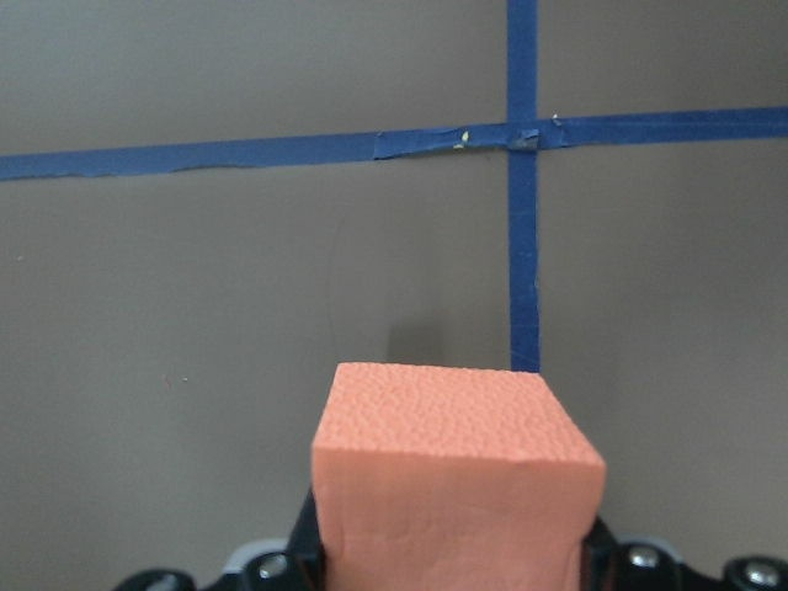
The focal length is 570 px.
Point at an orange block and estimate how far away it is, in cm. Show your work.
Position in the image: (458, 480)
Opposite edges: (313, 477), (603, 477)
Size in the image = 603 − 313 = 290 px
Real size ≈ 6.0 cm
Distance = focal length × real size ÷ size in the image = 570 × 6.0 ÷ 290 = 11.8 cm
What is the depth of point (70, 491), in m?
0.215
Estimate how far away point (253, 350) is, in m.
0.205
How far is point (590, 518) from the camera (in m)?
0.119
